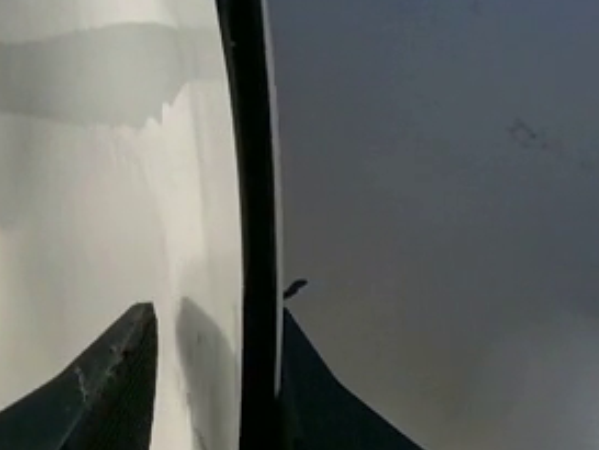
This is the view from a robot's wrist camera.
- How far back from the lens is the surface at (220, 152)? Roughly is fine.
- 20 centimeters
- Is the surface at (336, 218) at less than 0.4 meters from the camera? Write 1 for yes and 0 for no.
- 1
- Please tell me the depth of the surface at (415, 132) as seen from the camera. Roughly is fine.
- 17 centimeters
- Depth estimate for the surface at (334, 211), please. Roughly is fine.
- 19 centimeters
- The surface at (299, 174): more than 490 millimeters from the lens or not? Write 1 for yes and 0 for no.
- 0
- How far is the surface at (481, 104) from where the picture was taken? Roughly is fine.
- 16 centimeters
